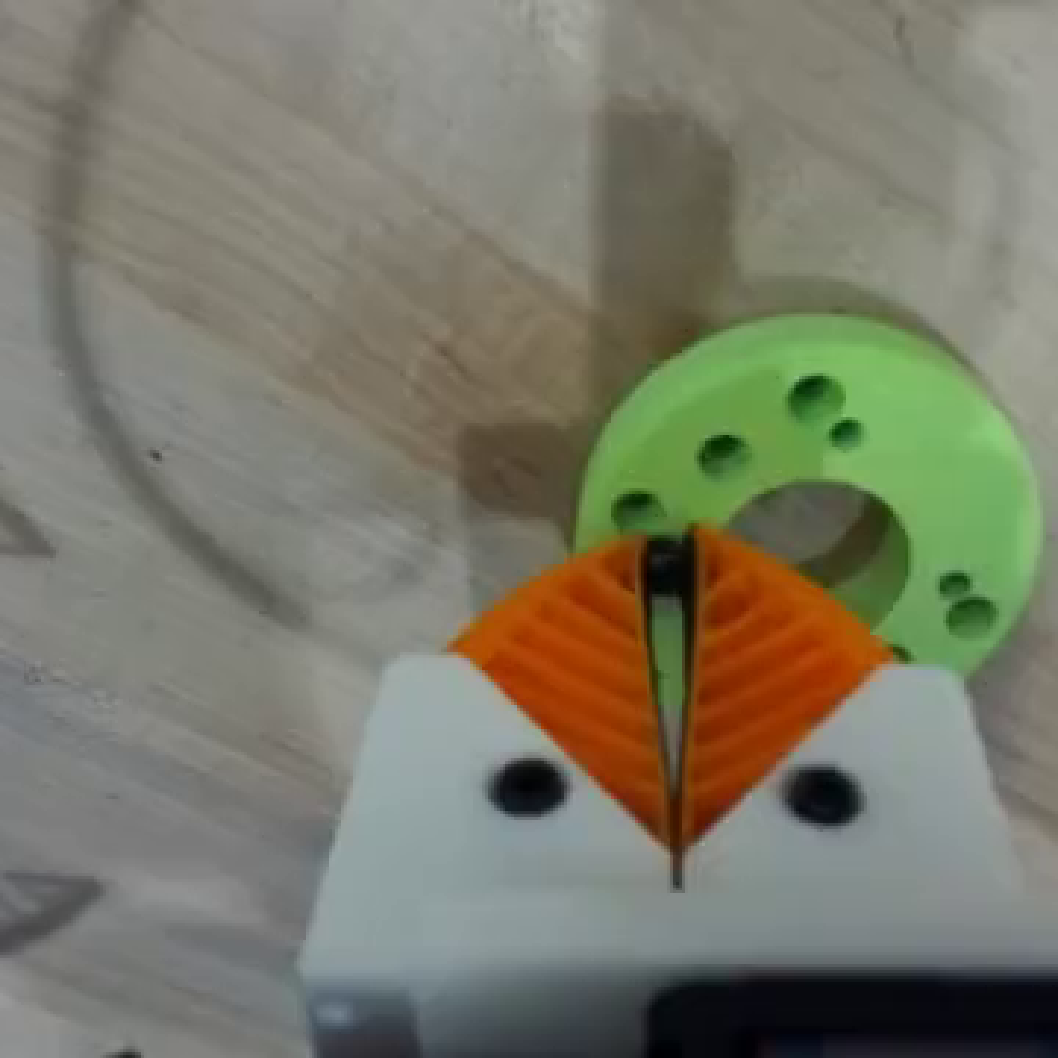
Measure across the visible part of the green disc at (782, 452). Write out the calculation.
True span ≈ 8.6 cm
Edges: (625, 400), (1040, 539)
Apparent span = √((1040 - 625)² + (539 - 400)²) = 438 px
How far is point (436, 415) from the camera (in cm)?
20.9
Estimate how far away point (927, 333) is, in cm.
20.3
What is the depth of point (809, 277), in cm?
19.8
